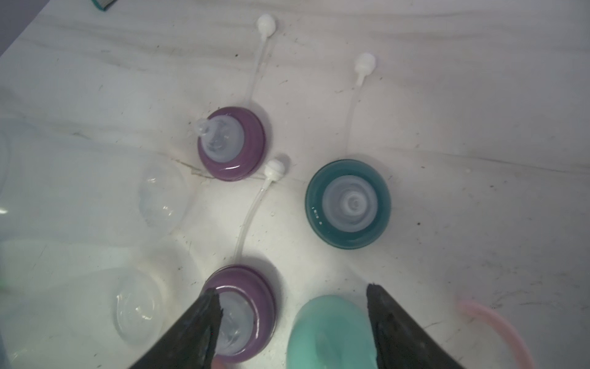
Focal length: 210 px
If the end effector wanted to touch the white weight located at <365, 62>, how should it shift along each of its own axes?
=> 6.5 centimeters to the right, 9.3 centimeters up and 14.9 centimeters forward in the gripper frame.
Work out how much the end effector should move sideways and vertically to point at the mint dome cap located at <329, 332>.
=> Move 2.5 centimeters to the right and 6.0 centimeters down.
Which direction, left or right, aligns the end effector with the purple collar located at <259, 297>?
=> Confirmed: left.
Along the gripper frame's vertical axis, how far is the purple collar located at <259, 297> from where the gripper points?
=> In the gripper's own frame, the vertical correction needed to align with the purple collar located at <259, 297> is 6.0 centimeters down.
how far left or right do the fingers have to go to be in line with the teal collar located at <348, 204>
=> Roughly 4.0 centimeters to the right for the teal collar located at <348, 204>.
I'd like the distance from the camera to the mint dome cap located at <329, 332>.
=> About 13.9 centimeters from the camera.
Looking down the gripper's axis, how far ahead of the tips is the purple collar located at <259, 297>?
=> About 4.3 centimeters.
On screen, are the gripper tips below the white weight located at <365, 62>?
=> Yes.
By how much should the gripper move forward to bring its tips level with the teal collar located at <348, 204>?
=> 6.6 centimeters or so.
